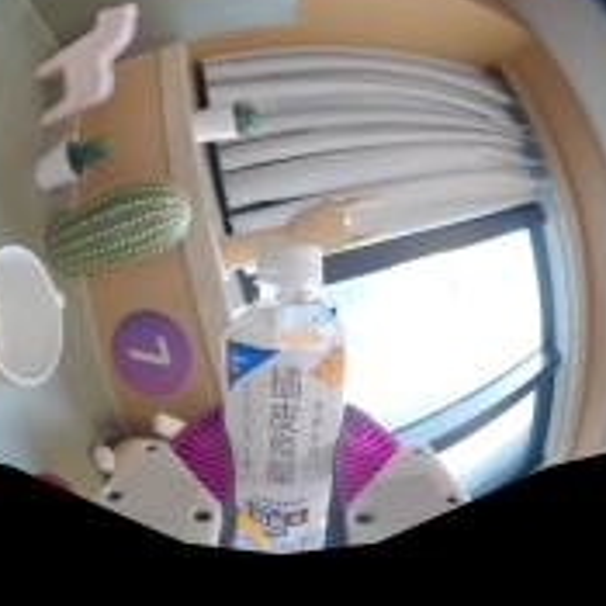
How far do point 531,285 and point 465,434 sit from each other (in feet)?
2.690

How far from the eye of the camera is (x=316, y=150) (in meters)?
0.654

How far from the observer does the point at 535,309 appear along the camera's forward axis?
1253 millimetres

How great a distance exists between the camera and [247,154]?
0.616 meters

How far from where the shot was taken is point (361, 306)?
1045mm

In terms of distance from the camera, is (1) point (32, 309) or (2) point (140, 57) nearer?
(1) point (32, 309)

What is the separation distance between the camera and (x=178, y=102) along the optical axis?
0.347 metres

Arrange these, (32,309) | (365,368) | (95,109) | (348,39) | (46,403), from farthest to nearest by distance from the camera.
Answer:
(365,368) > (348,39) > (95,109) > (46,403) > (32,309)

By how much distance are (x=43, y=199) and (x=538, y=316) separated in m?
1.893

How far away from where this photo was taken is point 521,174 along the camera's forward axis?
872 millimetres

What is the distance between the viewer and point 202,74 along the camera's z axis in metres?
0.606

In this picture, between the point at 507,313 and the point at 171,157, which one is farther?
the point at 507,313

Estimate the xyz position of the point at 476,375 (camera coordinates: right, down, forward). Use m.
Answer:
(0.800, 0.347, 1.200)

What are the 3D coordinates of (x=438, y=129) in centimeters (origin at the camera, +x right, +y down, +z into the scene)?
(41.5, -50.1, 72.7)

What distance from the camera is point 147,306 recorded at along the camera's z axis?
0.353m

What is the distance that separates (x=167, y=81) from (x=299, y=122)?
364mm

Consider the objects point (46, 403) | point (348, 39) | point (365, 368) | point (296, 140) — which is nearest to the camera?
point (46, 403)

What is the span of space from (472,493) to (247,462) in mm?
1794

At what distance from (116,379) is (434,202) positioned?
87.7 centimetres

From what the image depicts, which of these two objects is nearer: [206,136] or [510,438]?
[206,136]

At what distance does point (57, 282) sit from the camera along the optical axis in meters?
0.272

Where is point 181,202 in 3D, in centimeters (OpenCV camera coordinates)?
(-12.9, -10.6, 29.3)

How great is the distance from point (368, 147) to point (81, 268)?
0.692m
